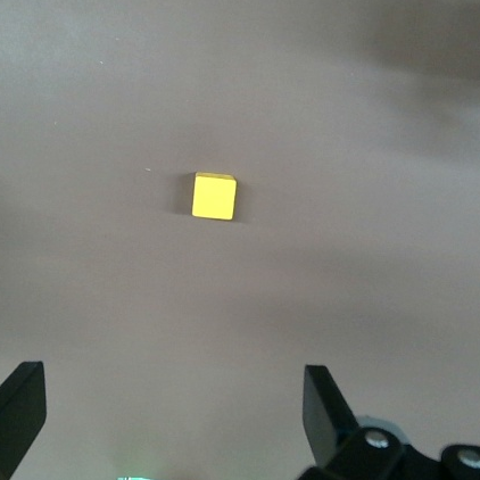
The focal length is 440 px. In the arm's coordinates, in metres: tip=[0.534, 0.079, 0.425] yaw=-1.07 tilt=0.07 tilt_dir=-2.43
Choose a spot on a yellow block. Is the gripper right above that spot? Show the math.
Yellow block: at (213, 201)
Spot straight below the gripper: (191, 203)
Error right in the picture ≈ 0.027 m
Error up in the picture ≈ 0.008 m
Picture right, in the arm's axes = (cos(yaw), sin(yaw)) = (cos(-1.07), sin(-1.07)) = (0.480, -0.877)
Picture up, in the arm's axes = (-sin(yaw), cos(yaw)) = (0.877, 0.480)
Move = error right × picture right + error up × picture up = 0.027 × (0.480, -0.877) + 0.008 × (0.877, 0.480) = (0.020, -0.020) m
Target = tip + move = (0.534, 0.079) + (0.020, -0.020) = (0.554, 0.059) m
Distance to move = √(0.020² + (-0.020)²) = 0.028 m
Lined up (within 0.02 m)? 0.028 ≥ 0.02, so no
